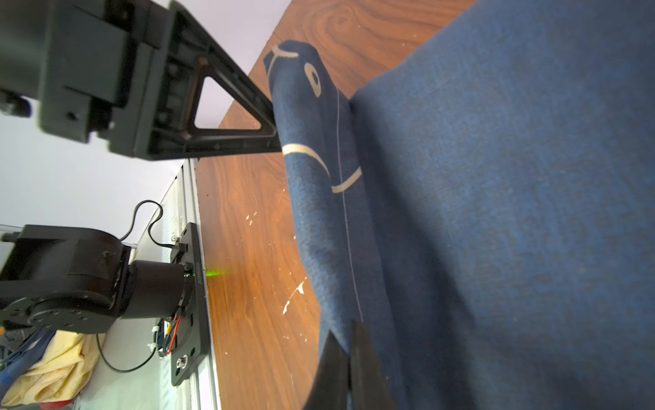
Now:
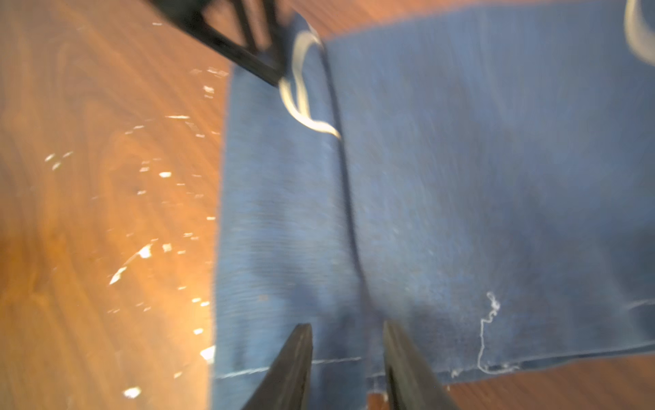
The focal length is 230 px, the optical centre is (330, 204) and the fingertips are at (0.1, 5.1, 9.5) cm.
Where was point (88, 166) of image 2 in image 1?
[265, 220]
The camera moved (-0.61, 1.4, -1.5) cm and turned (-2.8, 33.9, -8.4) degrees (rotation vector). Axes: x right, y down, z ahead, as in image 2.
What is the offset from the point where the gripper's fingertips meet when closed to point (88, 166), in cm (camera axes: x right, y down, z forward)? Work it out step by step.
Match in image 1: (265, 220)
Lens distortion: small
With the camera's turn undone = (265, 220) rotated by (2.8, -33.9, 8.4) degrees = (58, 185)
Parallax in x = 58 − 88 = -30 px
Pixels from centre = 58 − 330 = -272 px
Depth = (focal length × move right − pixels from centre × move ahead) ÷ parallax = (230 × (-0.61) − (-272) × (-1.5)) ÷ (-30) = (-140.3 − 408) ÷ (-30) = -548.3 ÷ (-30) = 18.3 cm
Right of the camera ≈ -19.4 cm
Down from the camera ≈ -2.8 cm
Offset = (right, down, depth) − fingertips = (-19.4, -2.8, 18.3) − (0.1, 5.1, 9.5) = (-19.5, -7.9, 8.8) cm
Between the fingers? no
